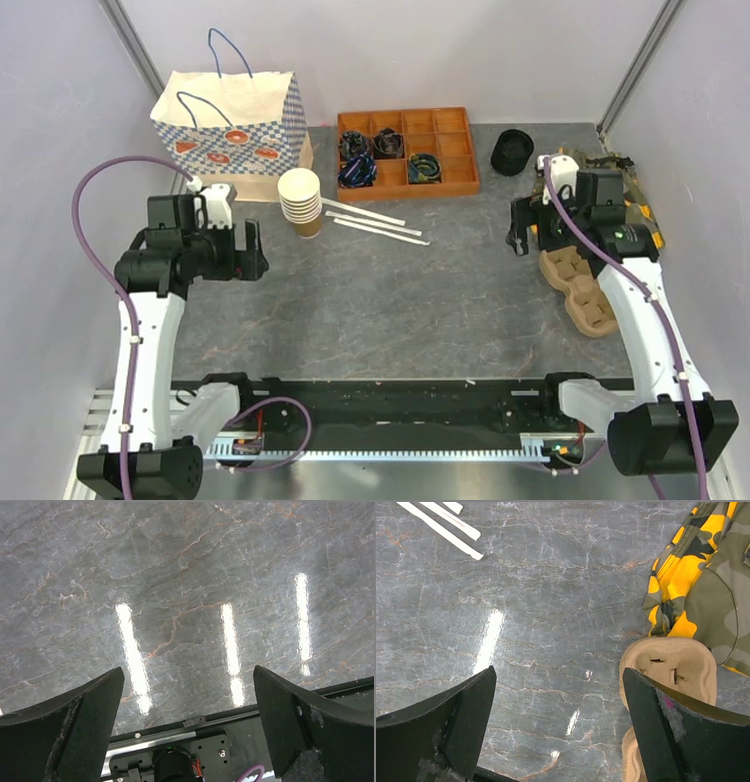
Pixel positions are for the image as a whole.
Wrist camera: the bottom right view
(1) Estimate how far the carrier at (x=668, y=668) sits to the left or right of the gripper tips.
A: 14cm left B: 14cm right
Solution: B
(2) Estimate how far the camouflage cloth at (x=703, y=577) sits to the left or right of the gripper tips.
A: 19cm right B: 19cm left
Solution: A
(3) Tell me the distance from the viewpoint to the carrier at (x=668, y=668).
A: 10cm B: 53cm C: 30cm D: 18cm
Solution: C
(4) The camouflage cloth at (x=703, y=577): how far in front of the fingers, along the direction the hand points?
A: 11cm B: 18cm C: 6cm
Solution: B
